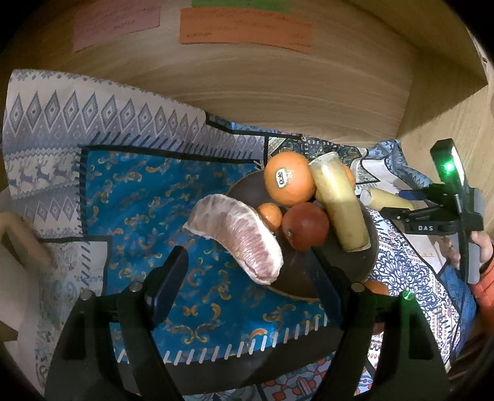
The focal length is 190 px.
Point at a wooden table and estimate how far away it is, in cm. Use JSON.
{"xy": [278, 92], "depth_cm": 27.1}
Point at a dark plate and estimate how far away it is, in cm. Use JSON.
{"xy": [355, 265], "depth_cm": 17.2}
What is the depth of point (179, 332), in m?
0.12
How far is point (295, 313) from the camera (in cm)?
14.4
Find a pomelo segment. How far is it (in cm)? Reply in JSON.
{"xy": [243, 237], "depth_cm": 15.8}
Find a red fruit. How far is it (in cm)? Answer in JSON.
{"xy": [306, 226], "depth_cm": 17.0}
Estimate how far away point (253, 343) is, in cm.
12.1
